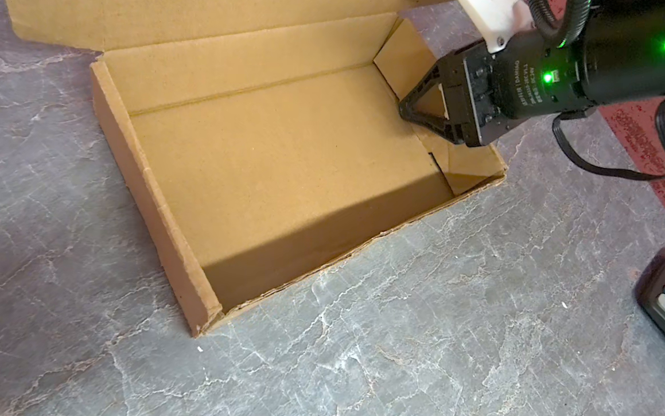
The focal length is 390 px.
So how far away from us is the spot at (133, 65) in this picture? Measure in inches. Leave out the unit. 9.3
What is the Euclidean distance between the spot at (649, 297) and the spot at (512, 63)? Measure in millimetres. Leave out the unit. 302
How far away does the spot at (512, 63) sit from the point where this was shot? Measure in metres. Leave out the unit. 0.304
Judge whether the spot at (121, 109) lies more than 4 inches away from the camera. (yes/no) yes
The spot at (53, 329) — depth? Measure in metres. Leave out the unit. 0.188
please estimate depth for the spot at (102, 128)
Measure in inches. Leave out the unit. 9.7
